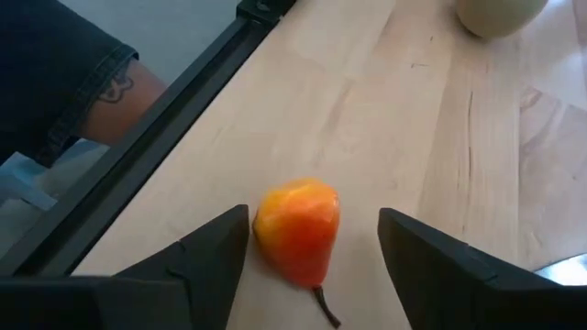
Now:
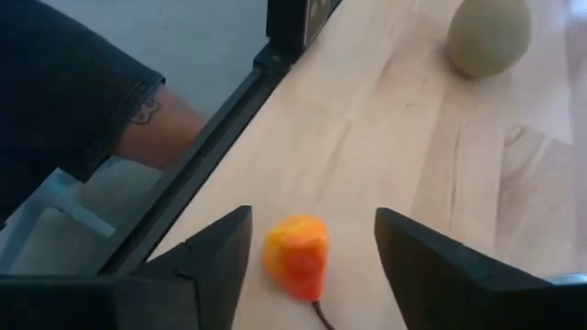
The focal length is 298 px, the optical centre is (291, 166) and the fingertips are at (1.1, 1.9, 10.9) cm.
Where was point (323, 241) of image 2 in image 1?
[333, 207]
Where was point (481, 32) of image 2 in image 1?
out of view
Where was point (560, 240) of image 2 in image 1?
out of view
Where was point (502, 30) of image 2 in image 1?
out of view
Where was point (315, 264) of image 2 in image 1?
[321, 237]
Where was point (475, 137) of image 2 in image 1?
[489, 101]
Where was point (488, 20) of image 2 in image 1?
out of view
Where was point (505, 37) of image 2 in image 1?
out of view
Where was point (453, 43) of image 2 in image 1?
[462, 0]
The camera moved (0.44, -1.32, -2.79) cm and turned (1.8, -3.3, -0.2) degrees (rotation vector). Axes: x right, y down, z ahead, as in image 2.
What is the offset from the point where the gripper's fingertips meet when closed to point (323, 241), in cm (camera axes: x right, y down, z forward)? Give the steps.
In image 1: (333, 207)
Lens distortion: small
Corrected for the turn = (333, 207) rotated by (-1.8, 3.3, 0.2) degrees = (351, 217)
Parallax in x = 351 - 323 = 28 px
Pixels from centre = 351 - 291 = 60 px
Depth = (focal length * move right - pixels from centre * move ahead) / parallax = (298 * 0.44 - 60 * (-2.79)) / 28 = (131.12 - (-167.4)) / 28 = 298.52 / 28 = 10.7 cm
Right of the camera = (x - centre x) * depth / focal length = (323 - 291) * 10.7 / 298 = 1.1 cm
Down from the camera = (y - centre y) * depth / focal length = (241 - 166) * 10.7 / 298 = 2.7 cm
Offset = (right, down, depth) - fingertips = (1.1, 2.7, 10.7) - (1.1, 1.9, 10.9) = (0.0, 0.8, -0.2) cm
Between the fingers? yes
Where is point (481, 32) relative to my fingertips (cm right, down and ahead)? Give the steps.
In image 1: out of view, so can't triangulate
Depth by eye ≈ 19.5 cm
Right of the camera ≈ 12.6 cm
Down from the camera ≈ -8.9 cm
Offset = (right, down, depth) - fingertips = (12.6, -8.9, 19.5) - (1.1, 1.9, 10.9) = (11.5, -10.8, 8.6) cm
Between the fingers? no
